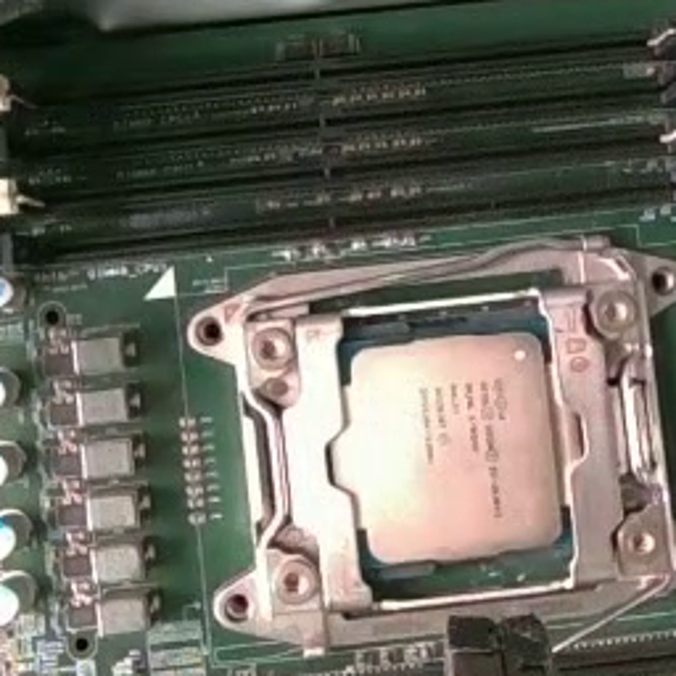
In the camera's frame, what displacement brings the green motherboard at x=17, y=254 to where the chip at x=452, y=415 is? Give left/right, up/down and forward/back.
right 8.3 cm, down 3.2 cm, forward 0.8 cm
Does the chip stay within the width that fits between gripper fingers opened to 2.5 cm? Yes or no?
no
